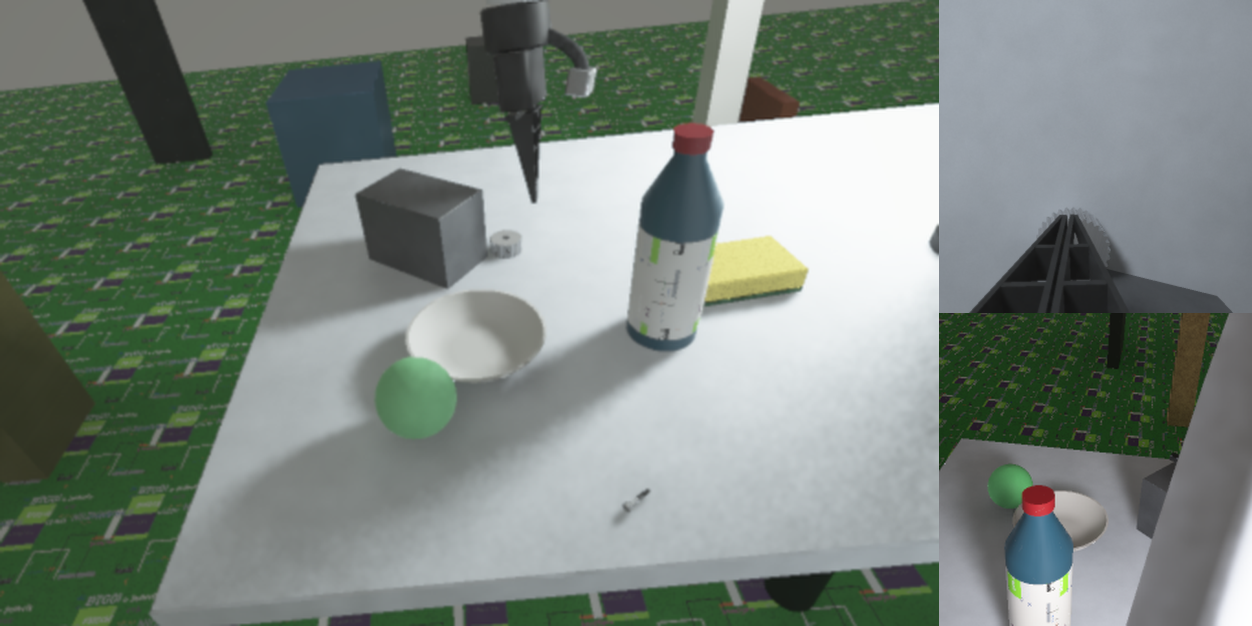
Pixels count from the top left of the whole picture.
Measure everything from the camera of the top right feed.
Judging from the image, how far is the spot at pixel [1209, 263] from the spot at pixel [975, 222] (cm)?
Straight line: 14.1 cm.

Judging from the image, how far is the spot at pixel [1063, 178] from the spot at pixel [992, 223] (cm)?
Straight line: 4.5 cm.

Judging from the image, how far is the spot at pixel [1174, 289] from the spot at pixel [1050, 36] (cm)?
Straight line: 16.0 cm.

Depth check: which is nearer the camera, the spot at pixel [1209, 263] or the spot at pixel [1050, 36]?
The spot at pixel [1050, 36] is closest.

